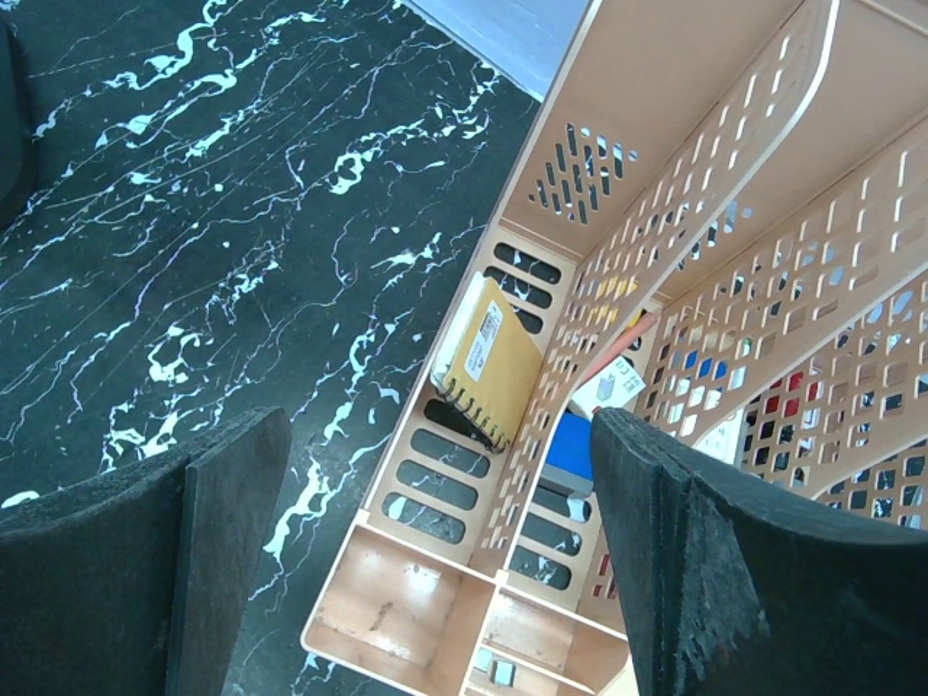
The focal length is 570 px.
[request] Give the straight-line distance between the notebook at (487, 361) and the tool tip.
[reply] 21.2 centimeters.
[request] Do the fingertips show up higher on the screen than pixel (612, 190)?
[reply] No.
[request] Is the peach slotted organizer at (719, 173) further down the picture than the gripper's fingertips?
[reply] No.
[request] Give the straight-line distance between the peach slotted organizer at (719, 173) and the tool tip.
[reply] 18.0 centimeters.
